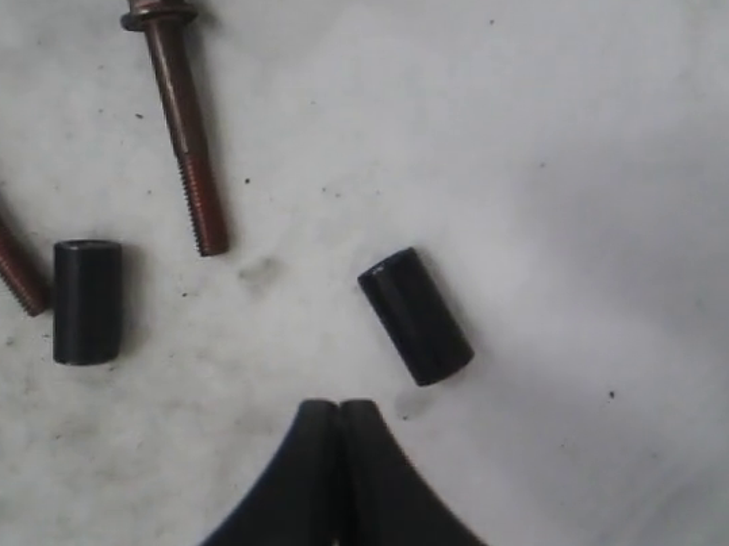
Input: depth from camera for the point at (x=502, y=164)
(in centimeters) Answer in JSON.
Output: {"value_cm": 18.1}
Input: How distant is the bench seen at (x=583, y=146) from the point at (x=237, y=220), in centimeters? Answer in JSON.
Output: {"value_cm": 9.8}
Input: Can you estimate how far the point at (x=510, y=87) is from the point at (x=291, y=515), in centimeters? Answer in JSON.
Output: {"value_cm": 13.5}
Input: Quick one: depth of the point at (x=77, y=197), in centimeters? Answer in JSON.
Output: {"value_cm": 19.8}
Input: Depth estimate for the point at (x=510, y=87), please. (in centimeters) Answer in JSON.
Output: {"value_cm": 17.9}
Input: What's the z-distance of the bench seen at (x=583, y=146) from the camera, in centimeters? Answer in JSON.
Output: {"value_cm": 17.8}
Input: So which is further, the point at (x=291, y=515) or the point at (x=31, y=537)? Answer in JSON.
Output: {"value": "point at (x=31, y=537)"}
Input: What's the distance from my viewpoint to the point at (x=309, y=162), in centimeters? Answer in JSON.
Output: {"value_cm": 18.8}
